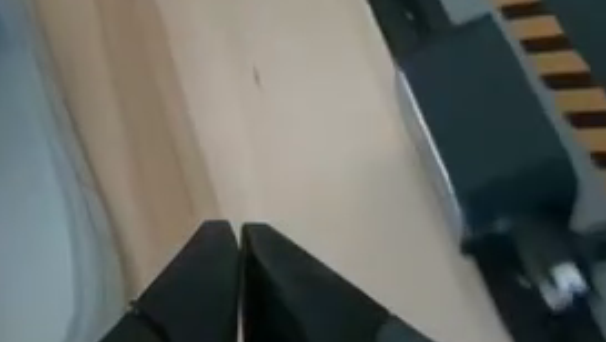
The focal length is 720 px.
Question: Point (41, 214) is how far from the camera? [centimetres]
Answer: It's about 24.7 centimetres away.

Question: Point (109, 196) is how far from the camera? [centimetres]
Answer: It's about 25.2 centimetres away.

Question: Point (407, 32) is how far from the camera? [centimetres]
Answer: It's about 24.3 centimetres away.

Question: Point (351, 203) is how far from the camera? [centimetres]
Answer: It's about 22.9 centimetres away.

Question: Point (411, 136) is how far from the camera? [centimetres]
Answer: It's about 22.4 centimetres away.

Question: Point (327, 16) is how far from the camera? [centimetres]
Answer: It's about 25.1 centimetres away.

